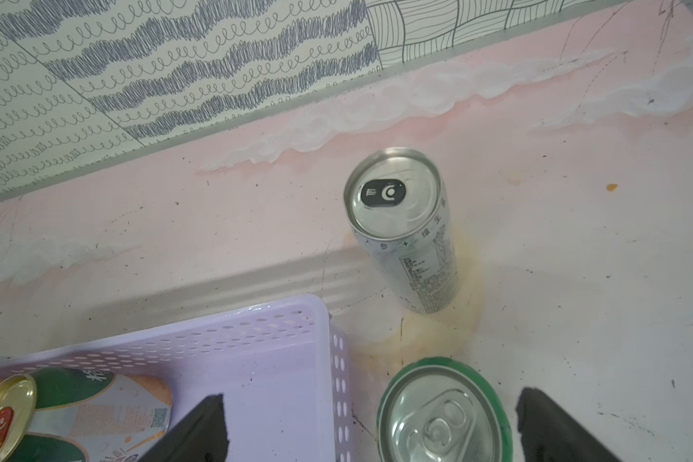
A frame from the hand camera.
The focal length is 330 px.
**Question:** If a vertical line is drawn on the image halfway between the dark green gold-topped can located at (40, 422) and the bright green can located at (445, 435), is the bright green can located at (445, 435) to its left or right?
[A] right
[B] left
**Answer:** [A]

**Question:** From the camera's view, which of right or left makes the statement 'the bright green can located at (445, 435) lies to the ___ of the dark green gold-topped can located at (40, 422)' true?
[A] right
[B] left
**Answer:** [A]

